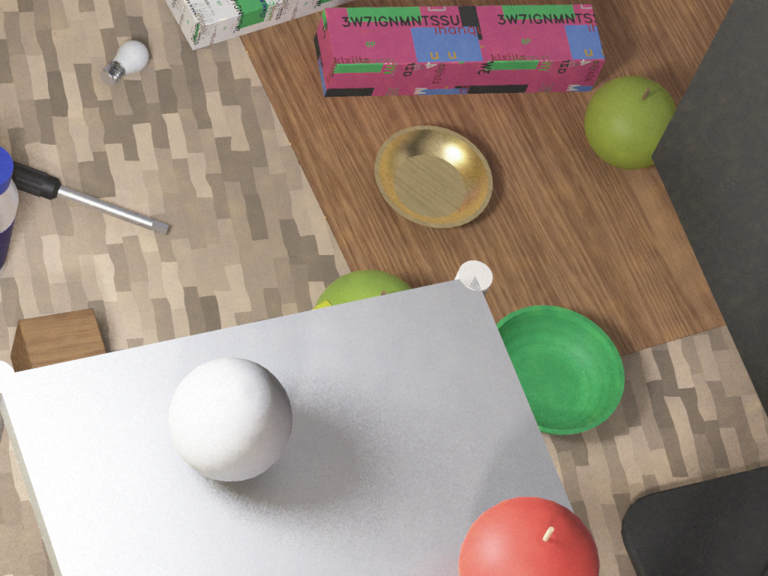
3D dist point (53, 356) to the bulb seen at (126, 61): 0.24 m
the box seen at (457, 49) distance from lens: 1.97 m
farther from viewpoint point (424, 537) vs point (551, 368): Point (551, 368)
